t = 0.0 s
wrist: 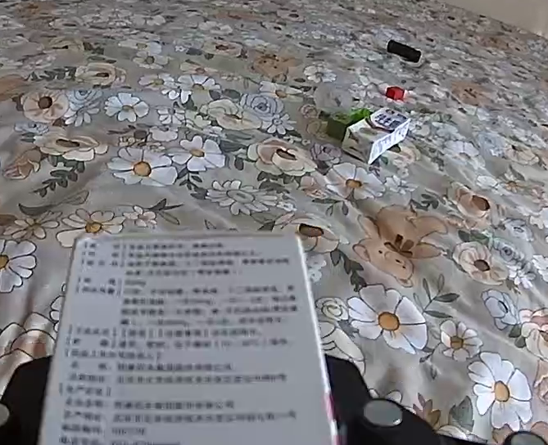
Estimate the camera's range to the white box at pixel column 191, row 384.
about 2.9 in
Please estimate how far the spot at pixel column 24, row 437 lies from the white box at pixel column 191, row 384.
about 1.3 in
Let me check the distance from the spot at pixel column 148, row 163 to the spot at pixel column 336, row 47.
about 29.1 in
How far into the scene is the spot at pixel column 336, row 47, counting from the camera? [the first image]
about 45.5 in
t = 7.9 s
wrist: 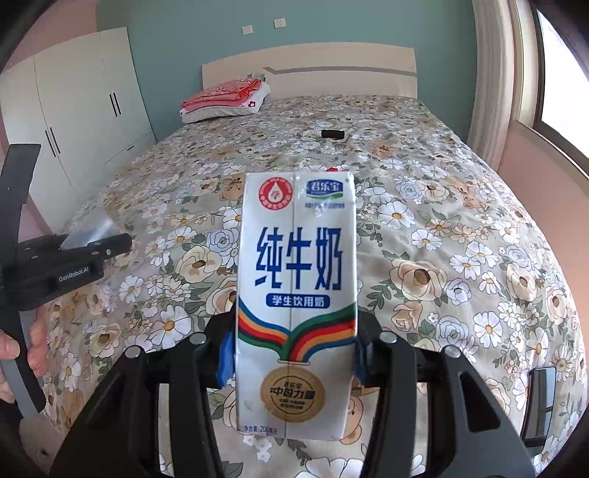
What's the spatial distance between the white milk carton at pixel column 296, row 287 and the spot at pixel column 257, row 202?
about 1.5 in
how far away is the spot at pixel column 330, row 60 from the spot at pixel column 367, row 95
about 15.8 in
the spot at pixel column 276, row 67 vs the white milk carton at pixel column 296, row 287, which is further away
the spot at pixel column 276, row 67
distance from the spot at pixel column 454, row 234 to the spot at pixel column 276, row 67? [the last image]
about 69.8 in
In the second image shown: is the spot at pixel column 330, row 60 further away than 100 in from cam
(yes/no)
no
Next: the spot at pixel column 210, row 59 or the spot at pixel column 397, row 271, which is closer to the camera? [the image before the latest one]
the spot at pixel column 397, row 271
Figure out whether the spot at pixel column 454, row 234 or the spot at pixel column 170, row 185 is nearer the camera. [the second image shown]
the spot at pixel column 454, row 234
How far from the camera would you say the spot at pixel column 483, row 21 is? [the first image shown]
about 71.1 in
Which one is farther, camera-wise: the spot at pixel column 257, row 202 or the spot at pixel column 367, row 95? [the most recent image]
the spot at pixel column 367, row 95
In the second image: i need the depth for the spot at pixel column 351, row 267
about 3.3 in
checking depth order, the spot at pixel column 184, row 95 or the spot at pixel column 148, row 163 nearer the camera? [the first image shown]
the spot at pixel column 148, row 163
